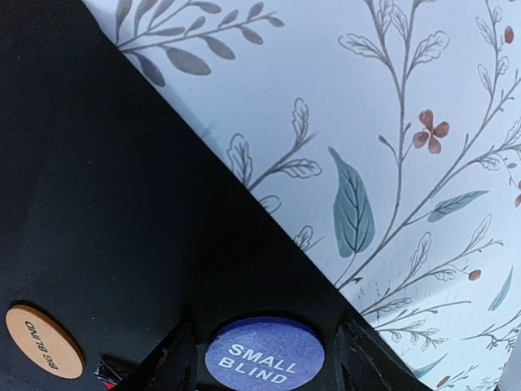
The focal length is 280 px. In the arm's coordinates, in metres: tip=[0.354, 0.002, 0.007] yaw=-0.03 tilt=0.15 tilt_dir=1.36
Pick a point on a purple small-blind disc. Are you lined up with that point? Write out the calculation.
Purple small-blind disc: pixel (263, 353)
Going straight down, the gripper lands at: (265, 336)
Offset right in the picture ≈ -0.001 m
Offset up in the picture ≈ -0.006 m
Picture right, in the arm's axes = (cos(yaw), sin(yaw)) = (cos(-0.03), sin(-0.03)) = (1.000, -0.030)
Picture up, in the arm's axes = (-sin(yaw), cos(yaw)) = (0.030, 1.000)
Move = offset right * picture right + offset up * picture up = -0.001 * (1.000, -0.030) + (-0.006) * (0.030, 1.000) = (-0.001, -0.006) m
Target = tip + move = (0.354, 0.002) + (-0.001, -0.006) = (0.353, -0.004) m
Distance to move = sqrt((-0.001)^2 + (-0.006)^2) = 0.006 m
Lined up (within 0.02 m)? 0.006 < 0.02, so yes
